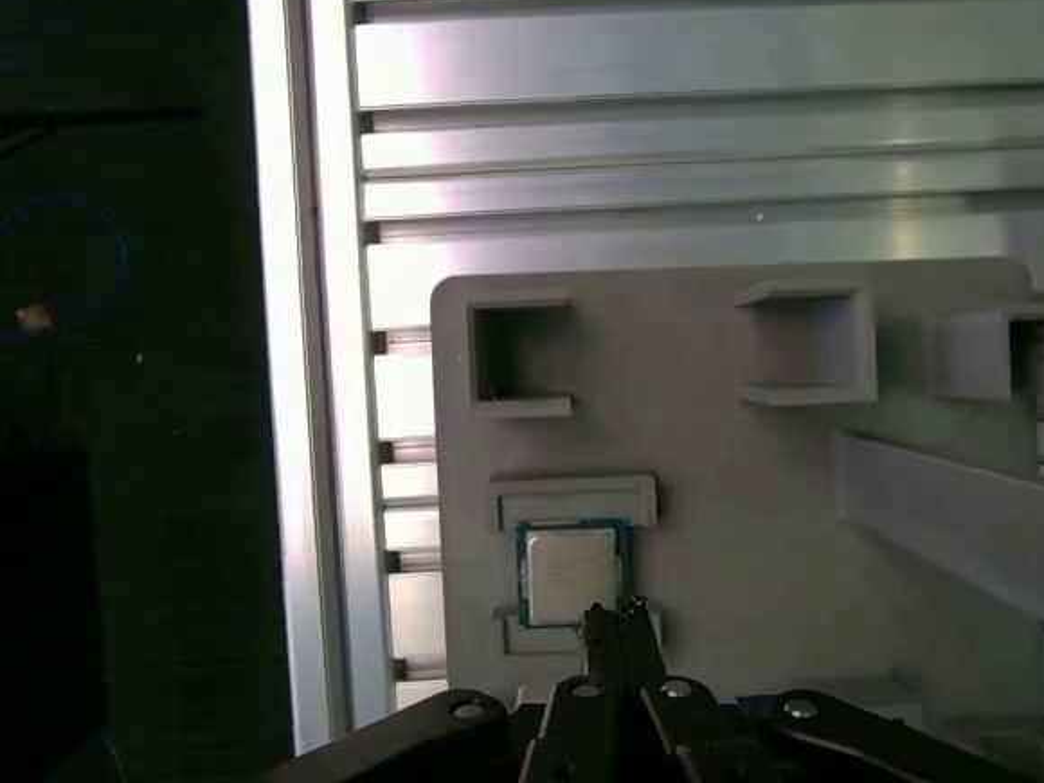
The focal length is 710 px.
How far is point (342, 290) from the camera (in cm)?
25.7
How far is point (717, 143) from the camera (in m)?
0.261
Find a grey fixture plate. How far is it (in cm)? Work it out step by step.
Position in the image: (774, 594)
Endpoints: (730, 269), (744, 694)
Size in pixels = √((744 − 730)² + (694 − 269)²) = 425 px
Real size ≈ 15.3 cm
Depth = focal length × real size ÷ size in pixels = 710 × 15.3 ÷ 425 = 25.6 cm
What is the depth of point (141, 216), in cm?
109.8
